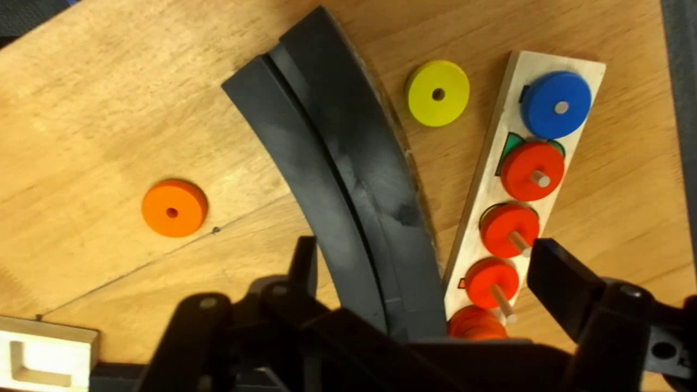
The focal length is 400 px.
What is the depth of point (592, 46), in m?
0.236
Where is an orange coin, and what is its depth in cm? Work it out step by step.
Pixel: (175, 203)
Edges: (141, 208), (207, 208)
Size in pixels = 207 - 141 = 66 px
Physical size ≈ 3.9 cm
Depth = focal length × physical size / size in pixels = 400 × 3.9 / 66 = 23.6 cm
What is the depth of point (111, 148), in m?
0.237
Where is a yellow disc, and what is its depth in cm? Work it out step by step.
Pixel: (439, 82)
Edges: (438, 60), (438, 126)
Size in pixels = 126 - 60 = 66 px
Physical size ≈ 3.7 cm
Depth = focal length × physical size / size in pixels = 400 × 3.7 / 66 = 22.4 cm
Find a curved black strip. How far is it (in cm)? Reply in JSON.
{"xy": [257, 90], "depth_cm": 19.9}
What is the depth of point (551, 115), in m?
0.226
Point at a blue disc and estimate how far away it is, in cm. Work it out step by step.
Pixel: (555, 105)
Edges: (542, 77), (570, 133)
Size in pixels = √((570 - 542)² + (133 - 77)²) = 63 px
Physical size ≈ 3.7 cm
Depth = focal length × physical size / size in pixels = 400 × 3.7 / 63 = 23.5 cm
